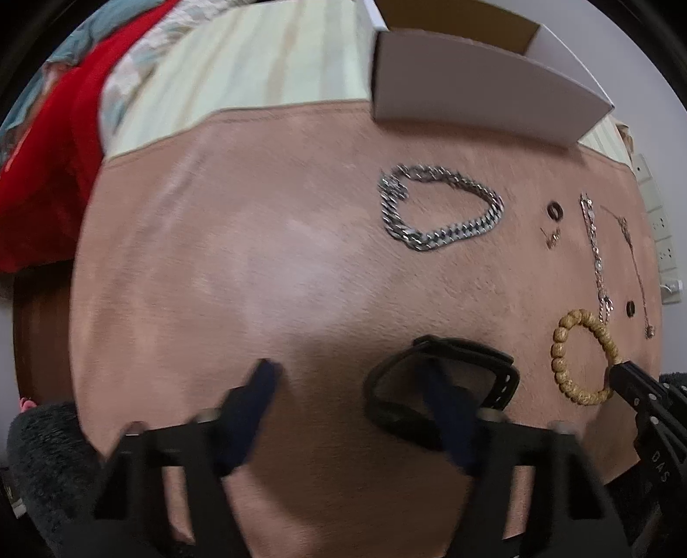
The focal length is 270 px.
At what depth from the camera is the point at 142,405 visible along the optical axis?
0.389 feet

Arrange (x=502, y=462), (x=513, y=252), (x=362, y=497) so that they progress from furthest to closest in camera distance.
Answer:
(x=513, y=252) > (x=362, y=497) > (x=502, y=462)

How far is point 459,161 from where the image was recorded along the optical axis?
0.473ft

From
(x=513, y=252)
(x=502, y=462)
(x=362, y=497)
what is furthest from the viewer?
(x=513, y=252)

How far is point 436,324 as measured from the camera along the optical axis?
0.126 m

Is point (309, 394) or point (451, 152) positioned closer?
point (309, 394)

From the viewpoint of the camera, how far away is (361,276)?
0.131 m

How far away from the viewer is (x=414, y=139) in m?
0.147

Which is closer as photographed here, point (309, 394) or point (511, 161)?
point (309, 394)

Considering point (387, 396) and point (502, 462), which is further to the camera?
point (387, 396)

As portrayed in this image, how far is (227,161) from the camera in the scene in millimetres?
147

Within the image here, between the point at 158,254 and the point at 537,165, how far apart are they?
266 millimetres

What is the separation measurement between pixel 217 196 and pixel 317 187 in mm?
61

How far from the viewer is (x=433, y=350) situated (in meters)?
0.116

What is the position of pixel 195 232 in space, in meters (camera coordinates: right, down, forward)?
(-0.087, -0.028, 0.138)

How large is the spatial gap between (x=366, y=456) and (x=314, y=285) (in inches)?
3.65

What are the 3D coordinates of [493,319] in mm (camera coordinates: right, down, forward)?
(81, 21, 126)

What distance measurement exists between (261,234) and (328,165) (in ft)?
0.179

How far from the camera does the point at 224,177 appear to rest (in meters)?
0.145

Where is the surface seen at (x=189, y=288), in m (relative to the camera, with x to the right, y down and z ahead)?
(-0.086, 0.004, 0.132)

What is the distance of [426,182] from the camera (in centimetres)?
14.1

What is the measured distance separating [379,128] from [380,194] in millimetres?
50
